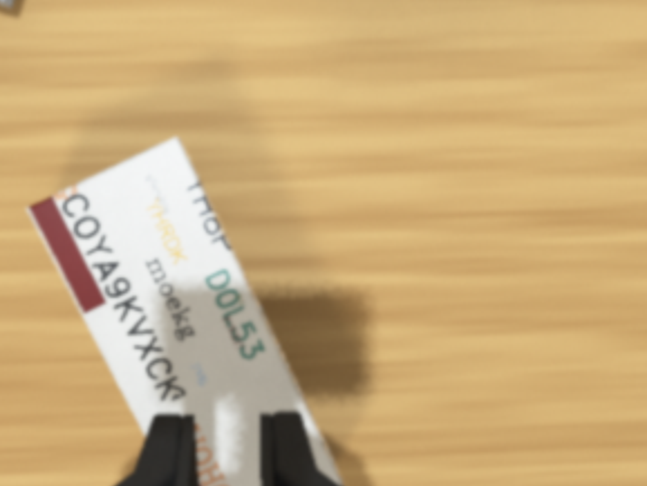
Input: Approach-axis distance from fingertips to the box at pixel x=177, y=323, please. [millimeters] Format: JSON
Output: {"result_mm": 69}
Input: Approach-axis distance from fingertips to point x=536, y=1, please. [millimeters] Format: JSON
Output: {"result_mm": 133}
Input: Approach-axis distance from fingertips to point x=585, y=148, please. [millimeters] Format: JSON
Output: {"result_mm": 117}
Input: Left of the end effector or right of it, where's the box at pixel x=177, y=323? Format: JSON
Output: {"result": "left"}
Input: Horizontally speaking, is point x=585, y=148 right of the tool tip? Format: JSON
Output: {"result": true}
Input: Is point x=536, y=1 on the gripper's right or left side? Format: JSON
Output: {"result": "right"}
